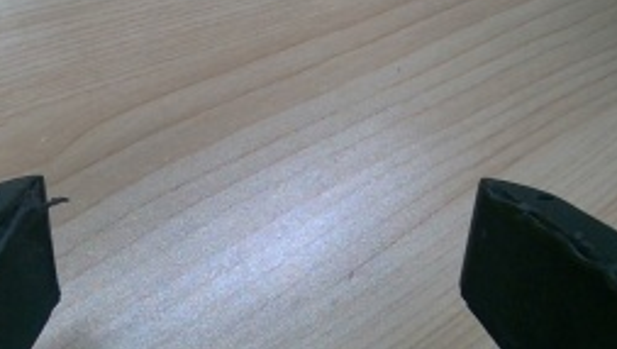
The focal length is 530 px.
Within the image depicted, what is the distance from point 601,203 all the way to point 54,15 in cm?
18.7

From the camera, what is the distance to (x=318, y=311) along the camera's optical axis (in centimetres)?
13.5

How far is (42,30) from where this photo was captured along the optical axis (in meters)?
0.163

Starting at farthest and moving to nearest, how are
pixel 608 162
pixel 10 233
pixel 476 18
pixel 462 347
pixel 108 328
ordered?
pixel 476 18, pixel 608 162, pixel 462 347, pixel 108 328, pixel 10 233

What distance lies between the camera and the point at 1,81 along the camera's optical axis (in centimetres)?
14.8

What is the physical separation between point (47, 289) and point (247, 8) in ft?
0.432

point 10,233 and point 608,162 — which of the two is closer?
point 10,233

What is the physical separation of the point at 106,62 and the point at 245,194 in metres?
0.063

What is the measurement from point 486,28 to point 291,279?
0.456 feet

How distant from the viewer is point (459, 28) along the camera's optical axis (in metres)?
0.218

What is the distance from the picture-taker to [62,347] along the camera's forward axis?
112mm

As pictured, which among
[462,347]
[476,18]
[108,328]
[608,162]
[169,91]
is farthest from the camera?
[476,18]

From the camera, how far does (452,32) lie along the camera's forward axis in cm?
21.5

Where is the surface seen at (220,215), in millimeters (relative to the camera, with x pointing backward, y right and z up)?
(-143, -24, -11)

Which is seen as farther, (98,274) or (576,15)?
(576,15)

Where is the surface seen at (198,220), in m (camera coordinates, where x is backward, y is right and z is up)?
(-0.140, -0.030, -0.013)

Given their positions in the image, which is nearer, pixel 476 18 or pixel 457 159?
pixel 457 159

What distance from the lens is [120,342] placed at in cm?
11.6

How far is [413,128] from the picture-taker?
181 millimetres

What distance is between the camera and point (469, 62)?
0.681 ft

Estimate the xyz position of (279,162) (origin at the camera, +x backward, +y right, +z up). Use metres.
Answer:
(-0.159, -0.009, 0.003)

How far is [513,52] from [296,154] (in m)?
0.105

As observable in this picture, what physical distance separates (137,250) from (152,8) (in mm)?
93
